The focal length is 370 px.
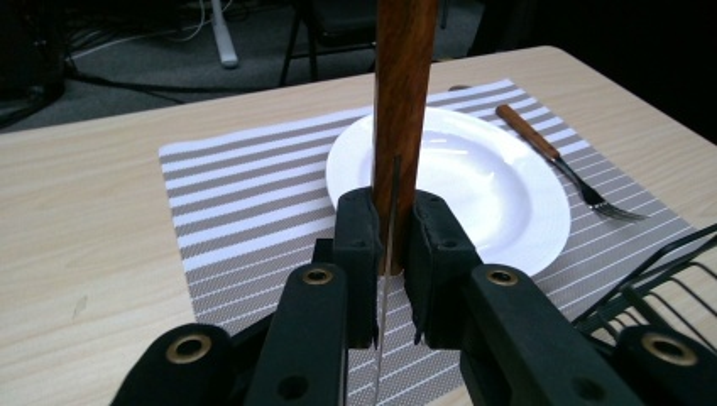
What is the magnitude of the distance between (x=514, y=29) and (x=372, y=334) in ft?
5.311

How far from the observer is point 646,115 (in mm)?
484

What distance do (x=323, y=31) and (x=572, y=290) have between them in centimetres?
98.9

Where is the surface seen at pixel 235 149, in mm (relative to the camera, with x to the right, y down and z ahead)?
(-123, -54, 367)

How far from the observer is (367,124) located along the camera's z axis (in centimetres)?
35.9

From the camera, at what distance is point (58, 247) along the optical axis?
278 millimetres

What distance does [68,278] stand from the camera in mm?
263

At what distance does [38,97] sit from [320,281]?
184.5 cm

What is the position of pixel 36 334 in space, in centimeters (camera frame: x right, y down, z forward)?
(-20.9, 8.5, 23.6)

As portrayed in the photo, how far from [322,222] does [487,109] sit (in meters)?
0.273

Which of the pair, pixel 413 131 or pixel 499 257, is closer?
pixel 413 131

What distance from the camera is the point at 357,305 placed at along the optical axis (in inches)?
3.05

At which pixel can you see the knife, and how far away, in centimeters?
[403, 102], 7.9 centimeters

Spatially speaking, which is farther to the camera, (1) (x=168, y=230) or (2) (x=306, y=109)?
(2) (x=306, y=109)

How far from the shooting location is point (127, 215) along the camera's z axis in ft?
0.995

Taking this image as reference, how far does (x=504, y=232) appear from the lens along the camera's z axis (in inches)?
12.30

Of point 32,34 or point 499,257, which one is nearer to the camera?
point 499,257

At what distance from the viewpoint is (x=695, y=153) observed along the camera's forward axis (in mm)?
438
